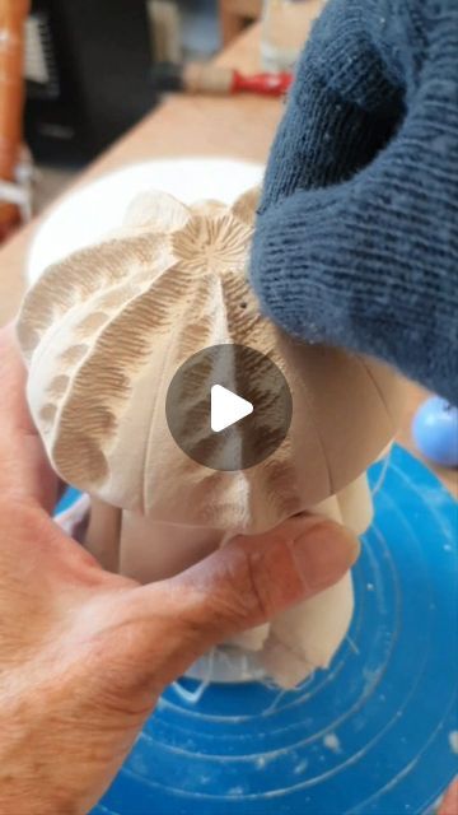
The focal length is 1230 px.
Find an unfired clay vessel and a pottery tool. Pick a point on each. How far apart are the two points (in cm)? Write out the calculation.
Unfired clay vessel: pixel (125, 428), depth ≈ 38.8 cm
Pottery tool: pixel (218, 80), depth ≈ 77.4 cm
Gap in the image plane ≈ 21.4 cm
Depth gap = 77.4 − 38.8 = 38.6 cm
Total distance = √(gap in the image plane² + depth gap²) = √(21.4² + 38.6²) = 44.1 cm
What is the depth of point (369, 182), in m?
0.32
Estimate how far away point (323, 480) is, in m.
0.40
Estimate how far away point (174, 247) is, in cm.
39.6
